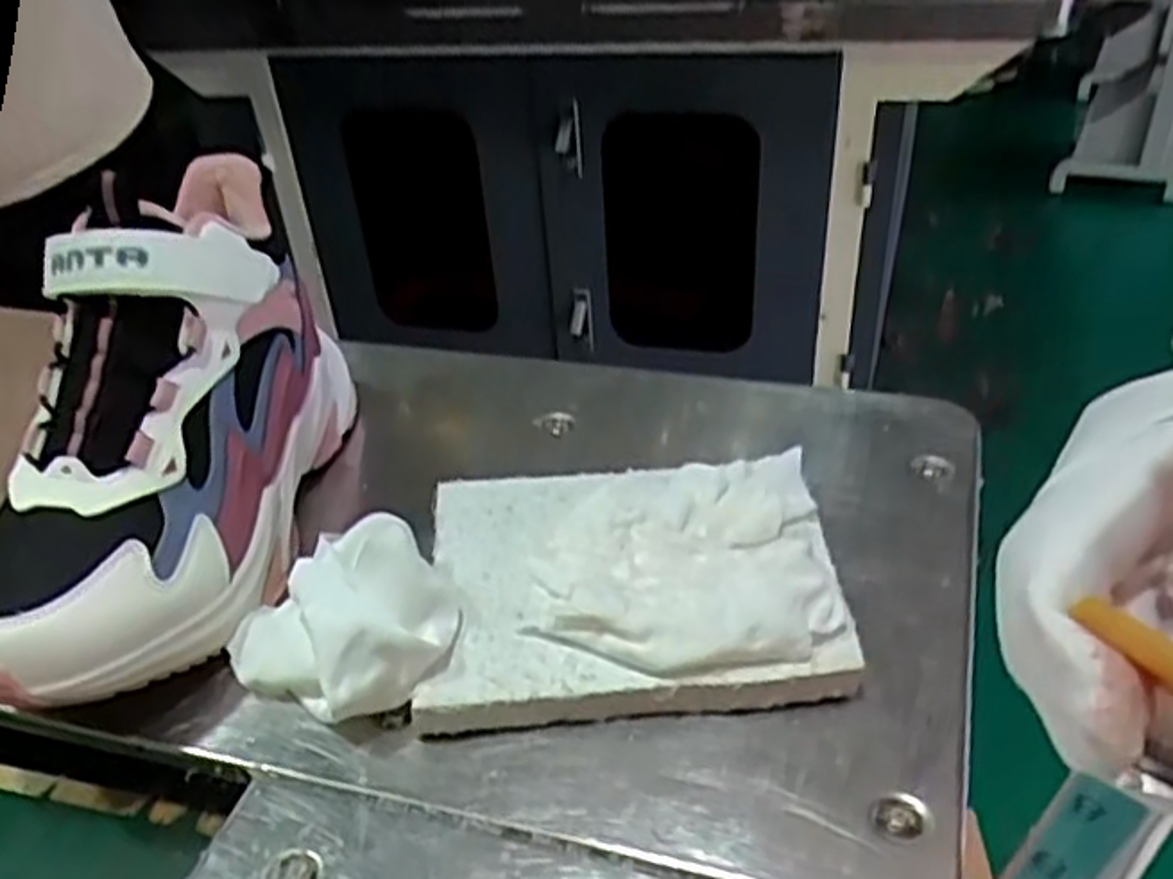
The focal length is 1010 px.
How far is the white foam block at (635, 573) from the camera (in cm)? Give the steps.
Opposite edges: (410, 702), (863, 656)
True span: about 17.9 cm
Span in the image = sqrt((863 - 410)^2 + (702 - 656)^2) = 455 px
Distance from the camera = focal length * true span / span in the image = 1010 * 17.9 / 455 = 39.7 cm
